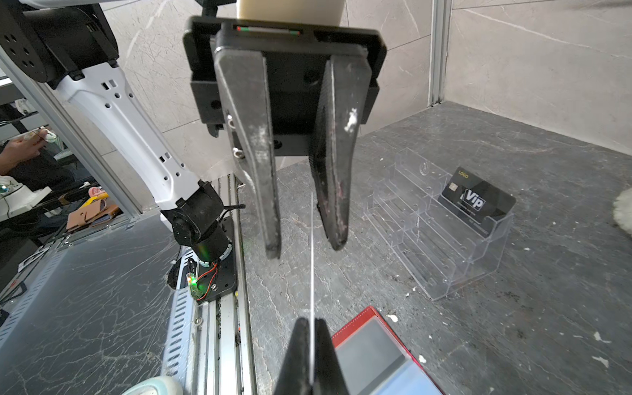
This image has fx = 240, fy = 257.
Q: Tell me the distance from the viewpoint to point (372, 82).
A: roughly 13.7 cm
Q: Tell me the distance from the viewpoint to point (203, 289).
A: roughly 42.1 cm
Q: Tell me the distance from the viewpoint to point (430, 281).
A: roughly 35.3 cm
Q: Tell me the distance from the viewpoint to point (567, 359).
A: roughly 26.0 cm
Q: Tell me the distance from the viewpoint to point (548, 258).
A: roughly 34.0 cm
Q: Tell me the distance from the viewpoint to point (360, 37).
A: roughly 12.6 cm
